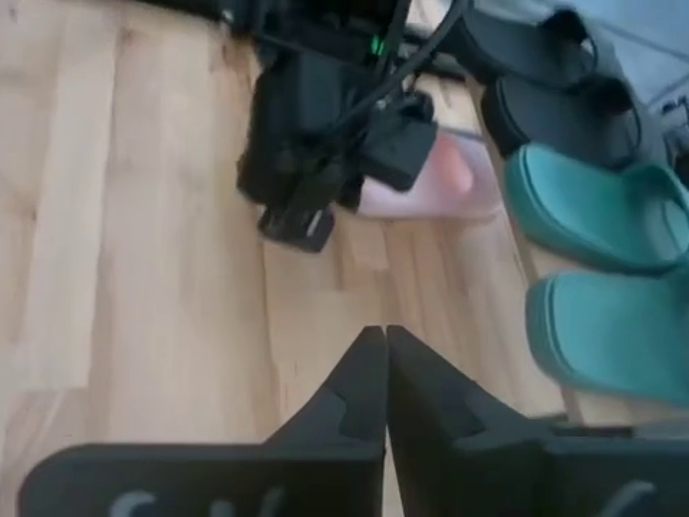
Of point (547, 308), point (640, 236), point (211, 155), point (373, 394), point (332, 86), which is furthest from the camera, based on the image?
point (211, 155)

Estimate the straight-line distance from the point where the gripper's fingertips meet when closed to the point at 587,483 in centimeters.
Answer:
7.4

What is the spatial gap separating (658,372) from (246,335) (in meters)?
0.316

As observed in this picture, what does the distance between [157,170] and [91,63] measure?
0.435ft

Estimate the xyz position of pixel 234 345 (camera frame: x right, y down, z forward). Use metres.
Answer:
(-0.093, 0.073, 0.393)

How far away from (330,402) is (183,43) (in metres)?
0.542

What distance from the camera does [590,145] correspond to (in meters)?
0.414

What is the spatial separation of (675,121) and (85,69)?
319.6cm

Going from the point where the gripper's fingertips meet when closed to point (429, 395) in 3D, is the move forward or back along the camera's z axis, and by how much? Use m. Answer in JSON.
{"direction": "back", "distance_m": 0.038}

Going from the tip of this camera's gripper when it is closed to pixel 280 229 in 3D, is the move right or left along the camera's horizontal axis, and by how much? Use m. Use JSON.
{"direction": "left", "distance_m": 0.058}

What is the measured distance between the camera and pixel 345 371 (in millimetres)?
80

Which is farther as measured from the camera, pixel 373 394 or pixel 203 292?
pixel 203 292

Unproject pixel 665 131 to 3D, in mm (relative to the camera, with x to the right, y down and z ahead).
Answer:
(1812, -716, 2609)

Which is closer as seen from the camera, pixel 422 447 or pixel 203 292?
pixel 422 447

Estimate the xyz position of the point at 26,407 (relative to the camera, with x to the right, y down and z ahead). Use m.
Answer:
(-0.219, 0.102, 0.316)

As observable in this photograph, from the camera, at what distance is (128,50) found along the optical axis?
47.8 cm

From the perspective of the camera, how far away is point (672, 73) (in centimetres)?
295.3

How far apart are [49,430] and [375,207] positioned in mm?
342

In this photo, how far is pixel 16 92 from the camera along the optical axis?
0.410 meters

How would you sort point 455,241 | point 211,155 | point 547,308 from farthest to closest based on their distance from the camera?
point 455,241 → point 211,155 → point 547,308

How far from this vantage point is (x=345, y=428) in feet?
0.199

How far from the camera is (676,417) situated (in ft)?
1.109

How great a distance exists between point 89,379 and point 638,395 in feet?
1.282

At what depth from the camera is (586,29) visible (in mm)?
463

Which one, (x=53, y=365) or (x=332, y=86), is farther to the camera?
(x=53, y=365)

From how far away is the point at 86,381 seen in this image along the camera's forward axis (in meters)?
0.337

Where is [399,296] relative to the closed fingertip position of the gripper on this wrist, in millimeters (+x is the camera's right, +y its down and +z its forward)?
(47, 20, 373)
